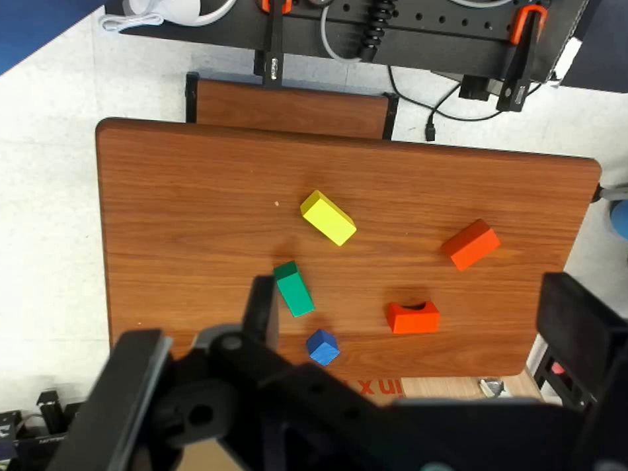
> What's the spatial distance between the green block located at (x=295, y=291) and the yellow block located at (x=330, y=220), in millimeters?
Approx. 93 mm.
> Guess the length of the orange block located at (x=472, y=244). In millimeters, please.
Approx. 64 mm.
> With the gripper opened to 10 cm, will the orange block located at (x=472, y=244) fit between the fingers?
Yes.
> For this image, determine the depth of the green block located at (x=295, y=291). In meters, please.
Approx. 0.568 m.
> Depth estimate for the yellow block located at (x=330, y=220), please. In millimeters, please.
Approx. 560 mm.
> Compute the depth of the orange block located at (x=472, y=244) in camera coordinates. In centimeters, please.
Approx. 61.3 cm.
